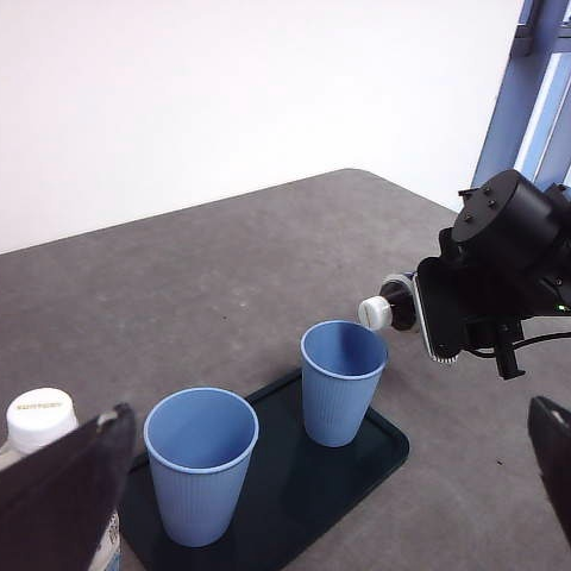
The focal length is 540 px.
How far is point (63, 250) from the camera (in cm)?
78.3
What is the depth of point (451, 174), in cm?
168.5
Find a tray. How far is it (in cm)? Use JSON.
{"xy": [302, 487], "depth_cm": 50.7}
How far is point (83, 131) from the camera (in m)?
0.752
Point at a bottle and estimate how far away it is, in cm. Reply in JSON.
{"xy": [41, 415], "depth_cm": 27.2}
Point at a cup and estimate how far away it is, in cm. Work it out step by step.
Location: (201, 431)
Opposite edges: (168, 534), (214, 388)
Apparent size = sqrt((214 - 168)^2 + (534 - 388)^2) = 153 px
Real size: about 12.1 cm
Distance from the camera = focal length * real size / apparent size = 540 * 12.1 / 153 = 42.7 cm
